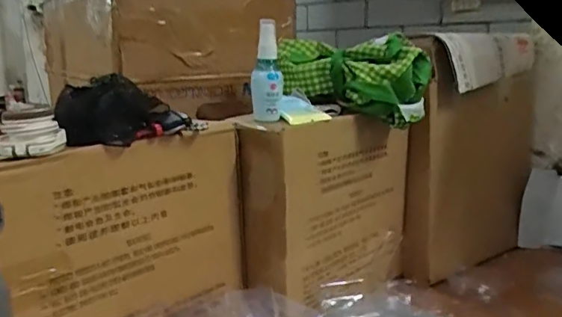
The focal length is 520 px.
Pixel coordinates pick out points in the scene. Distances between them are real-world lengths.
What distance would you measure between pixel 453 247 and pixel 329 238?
0.277m

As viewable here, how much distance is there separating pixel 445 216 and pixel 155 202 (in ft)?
1.581

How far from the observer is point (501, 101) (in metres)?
0.876

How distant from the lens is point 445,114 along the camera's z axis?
76.4 cm

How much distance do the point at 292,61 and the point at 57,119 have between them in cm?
36.1

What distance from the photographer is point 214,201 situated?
60.2 cm

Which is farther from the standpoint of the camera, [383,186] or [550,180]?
[550,180]

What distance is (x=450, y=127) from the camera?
0.771 metres

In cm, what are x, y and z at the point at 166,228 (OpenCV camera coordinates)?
(-12.4, 7.6, 56.1)

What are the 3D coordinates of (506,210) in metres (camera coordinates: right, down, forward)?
(0.390, 0.090, 0.896)

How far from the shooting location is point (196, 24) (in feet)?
2.627

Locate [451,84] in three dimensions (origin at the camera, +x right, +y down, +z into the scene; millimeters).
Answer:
(248, -107, 755)

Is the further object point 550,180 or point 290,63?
point 550,180

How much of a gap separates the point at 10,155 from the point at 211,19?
0.462 metres

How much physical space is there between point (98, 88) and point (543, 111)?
0.801 metres

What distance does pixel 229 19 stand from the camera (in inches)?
34.28

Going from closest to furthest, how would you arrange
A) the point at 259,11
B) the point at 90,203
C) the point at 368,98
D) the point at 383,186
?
the point at 90,203 < the point at 368,98 < the point at 383,186 < the point at 259,11

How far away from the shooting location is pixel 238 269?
0.639 metres

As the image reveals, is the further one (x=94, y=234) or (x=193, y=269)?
(x=193, y=269)

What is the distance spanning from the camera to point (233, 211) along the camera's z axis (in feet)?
2.024

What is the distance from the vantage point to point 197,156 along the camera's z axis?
22.74 inches

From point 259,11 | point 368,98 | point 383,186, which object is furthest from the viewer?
point 259,11

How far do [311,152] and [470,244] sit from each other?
39.9 centimetres
